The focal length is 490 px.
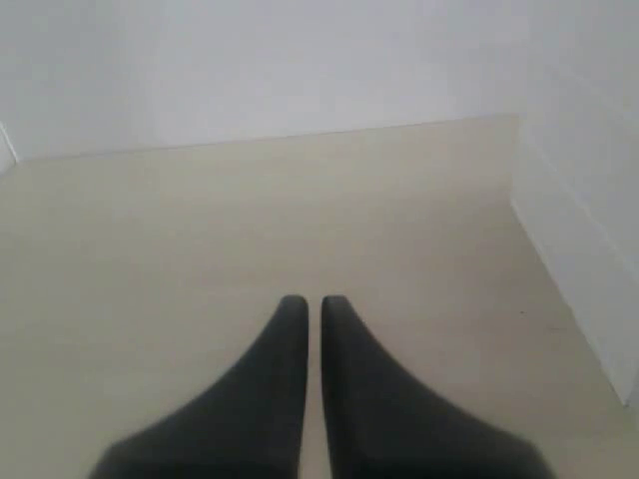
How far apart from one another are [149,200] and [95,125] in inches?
6.37

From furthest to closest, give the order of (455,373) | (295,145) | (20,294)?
1. (295,145)
2. (20,294)
3. (455,373)

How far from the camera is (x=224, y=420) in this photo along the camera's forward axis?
6.7cm

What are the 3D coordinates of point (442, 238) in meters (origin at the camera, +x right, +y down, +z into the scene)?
(0.113, 0.019, 0.442)

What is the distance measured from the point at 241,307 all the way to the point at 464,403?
18.1cm

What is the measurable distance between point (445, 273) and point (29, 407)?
31.6 cm

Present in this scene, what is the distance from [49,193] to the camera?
0.603 metres

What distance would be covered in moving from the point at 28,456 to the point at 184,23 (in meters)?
0.452

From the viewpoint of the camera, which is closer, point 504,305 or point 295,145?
point 504,305

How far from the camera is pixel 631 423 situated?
0.916 feet

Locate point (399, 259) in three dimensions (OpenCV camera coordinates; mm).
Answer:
(71, 37, 423)

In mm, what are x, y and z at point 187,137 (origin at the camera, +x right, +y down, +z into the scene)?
(-173, -106, 653)

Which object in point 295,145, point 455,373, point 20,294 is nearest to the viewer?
point 455,373

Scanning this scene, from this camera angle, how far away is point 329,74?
0.603 meters

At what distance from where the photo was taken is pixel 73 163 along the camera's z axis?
2.202 feet

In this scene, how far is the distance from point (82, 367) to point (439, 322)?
0.260 meters

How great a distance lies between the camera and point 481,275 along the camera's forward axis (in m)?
0.395

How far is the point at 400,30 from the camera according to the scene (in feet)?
1.880

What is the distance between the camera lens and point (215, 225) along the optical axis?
1.647 feet

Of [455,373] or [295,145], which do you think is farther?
[295,145]

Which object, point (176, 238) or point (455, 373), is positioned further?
point (176, 238)

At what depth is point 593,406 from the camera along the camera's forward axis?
0.953 ft

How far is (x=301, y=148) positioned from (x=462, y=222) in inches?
10.06
